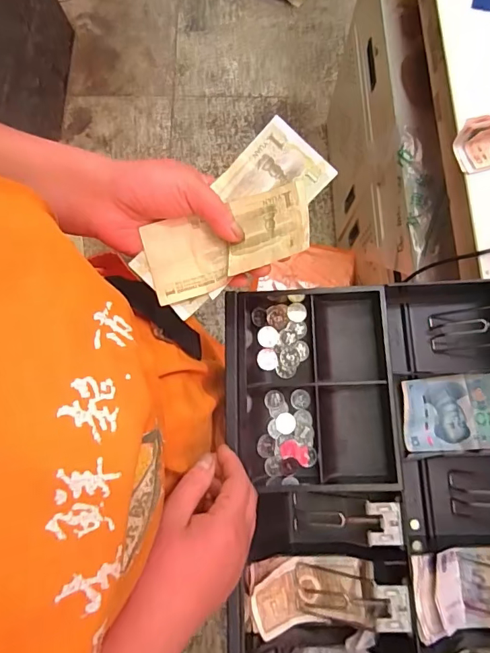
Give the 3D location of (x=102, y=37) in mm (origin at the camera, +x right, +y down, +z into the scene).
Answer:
(-501, -1034, 1503)

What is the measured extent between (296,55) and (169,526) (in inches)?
61.79

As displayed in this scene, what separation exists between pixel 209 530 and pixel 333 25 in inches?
70.47

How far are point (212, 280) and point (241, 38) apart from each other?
1.499m

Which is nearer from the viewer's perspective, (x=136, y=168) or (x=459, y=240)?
(x=136, y=168)

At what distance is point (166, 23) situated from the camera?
1.703m

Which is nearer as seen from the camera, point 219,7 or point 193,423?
point 193,423

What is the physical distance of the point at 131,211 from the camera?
0.310 m

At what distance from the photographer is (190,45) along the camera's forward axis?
5.086ft

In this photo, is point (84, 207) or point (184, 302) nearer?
point (84, 207)

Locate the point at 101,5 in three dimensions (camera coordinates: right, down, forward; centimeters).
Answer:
(-55.1, -125.6, 162.8)

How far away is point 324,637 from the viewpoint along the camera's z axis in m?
0.431

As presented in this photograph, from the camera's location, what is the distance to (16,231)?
203mm

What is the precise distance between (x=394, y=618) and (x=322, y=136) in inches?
54.96

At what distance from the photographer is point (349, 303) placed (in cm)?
45.7

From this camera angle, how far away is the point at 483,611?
41.9cm

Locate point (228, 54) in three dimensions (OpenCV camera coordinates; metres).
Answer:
(-0.055, -0.971, 1.485)

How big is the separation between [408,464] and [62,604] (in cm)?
34.8

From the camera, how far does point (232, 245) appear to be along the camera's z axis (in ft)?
1.099

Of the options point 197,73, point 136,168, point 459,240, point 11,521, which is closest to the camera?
point 11,521

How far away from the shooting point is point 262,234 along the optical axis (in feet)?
1.067

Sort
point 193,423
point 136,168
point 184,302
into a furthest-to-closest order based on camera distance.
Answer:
1. point 193,423
2. point 184,302
3. point 136,168

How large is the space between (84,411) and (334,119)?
135.9cm
